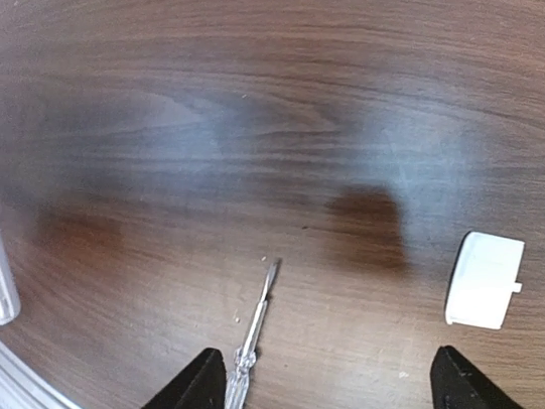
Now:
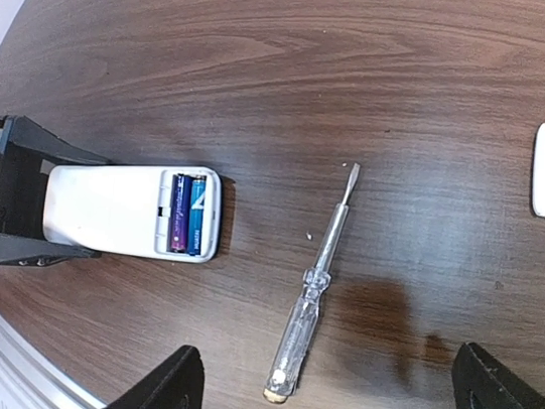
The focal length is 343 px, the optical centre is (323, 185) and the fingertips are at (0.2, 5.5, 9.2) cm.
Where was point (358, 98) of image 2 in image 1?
[276, 186]
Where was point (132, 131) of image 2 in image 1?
[75, 192]
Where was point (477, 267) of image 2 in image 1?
[384, 358]
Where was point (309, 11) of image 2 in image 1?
[229, 65]
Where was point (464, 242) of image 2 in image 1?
[374, 338]
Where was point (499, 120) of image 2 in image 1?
[426, 220]
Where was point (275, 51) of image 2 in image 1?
[194, 119]
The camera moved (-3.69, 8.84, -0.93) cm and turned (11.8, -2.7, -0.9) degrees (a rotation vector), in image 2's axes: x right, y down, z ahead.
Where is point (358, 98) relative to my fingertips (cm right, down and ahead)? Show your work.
In image 1: (276, 186)
Lens distortion: small
Without the rotation = (276, 186) rotated by (-11.8, 2.7, 0.9) degrees = (291, 257)
Parallax in y = 257 - 98 = 159 px
Pixels from centre = 257 - 185 = 72 px
Depth = (focal length × move down - pixels from centre × move ahead) / parallax = (343 × 8.84 - 72 × (-0.93)) / 159 = (3032.12 - (-66.96)) / 159 = 3099.08 / 159 = 19.5 cm
Right of the camera ≈ 2.0 cm
Down from the camera ≈ -5.1 cm
From the fingertips = (right, down, depth) - fingertips = (2.0, -5.1, 19.5) - (0.2, 5.5, 9.2) = (1.8, -10.6, 10.3) cm
Would closing now pinch that exact spot? no
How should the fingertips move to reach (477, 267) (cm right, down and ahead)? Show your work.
In image 1: (384, 358)
Lens distortion: too large to triangulate
Depth ≈ 15.4 cm
Right of the camera ≈ 7.6 cm
Down from the camera ≈ 4.0 cm
From the fingertips = (right, down, depth) - fingertips = (7.6, 4.0, 15.4) - (0.2, 5.5, 9.2) = (7.4, -1.5, 6.2) cm
Would closing now pinch that exact spot? no
